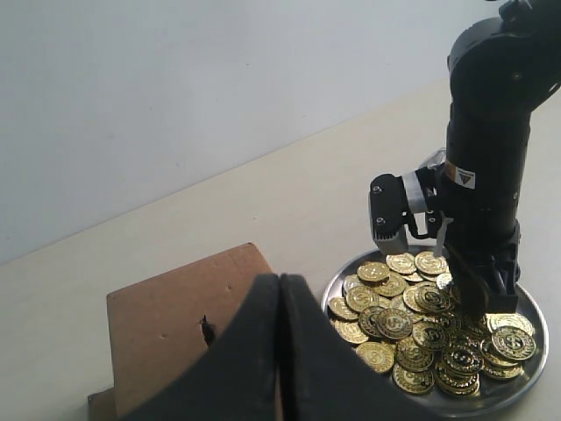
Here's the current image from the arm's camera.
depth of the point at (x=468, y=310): 41 centimeters.
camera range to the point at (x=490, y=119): 30 centimeters.
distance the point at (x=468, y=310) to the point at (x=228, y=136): 46 centimeters.
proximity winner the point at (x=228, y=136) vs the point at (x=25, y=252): The point at (x=25, y=252).
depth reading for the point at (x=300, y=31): 72 centimeters.
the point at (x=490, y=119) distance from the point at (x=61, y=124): 52 centimeters.
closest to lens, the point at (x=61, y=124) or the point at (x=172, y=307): The point at (x=172, y=307).
